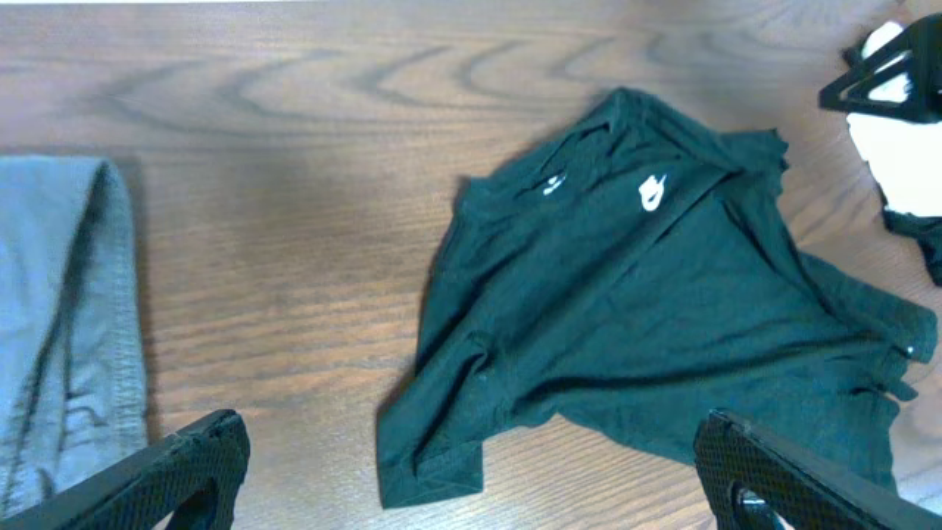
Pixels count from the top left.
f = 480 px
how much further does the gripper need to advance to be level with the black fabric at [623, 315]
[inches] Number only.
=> 11
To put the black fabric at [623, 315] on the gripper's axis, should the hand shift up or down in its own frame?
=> down
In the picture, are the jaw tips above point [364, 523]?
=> yes
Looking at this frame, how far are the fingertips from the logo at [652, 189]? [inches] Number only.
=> 17
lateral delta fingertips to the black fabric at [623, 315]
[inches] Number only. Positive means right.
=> 5
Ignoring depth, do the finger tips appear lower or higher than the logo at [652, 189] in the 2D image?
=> lower
